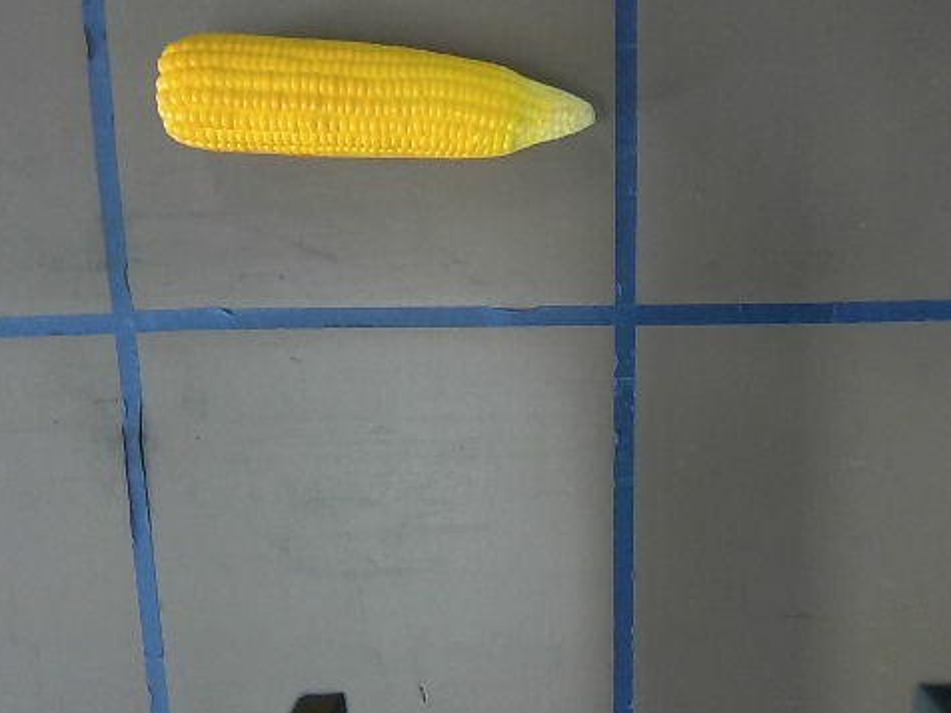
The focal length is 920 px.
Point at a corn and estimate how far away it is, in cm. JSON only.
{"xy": [368, 96], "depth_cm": 37.6}
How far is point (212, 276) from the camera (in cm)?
43.7
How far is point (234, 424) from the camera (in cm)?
44.9
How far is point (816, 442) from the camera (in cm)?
44.3
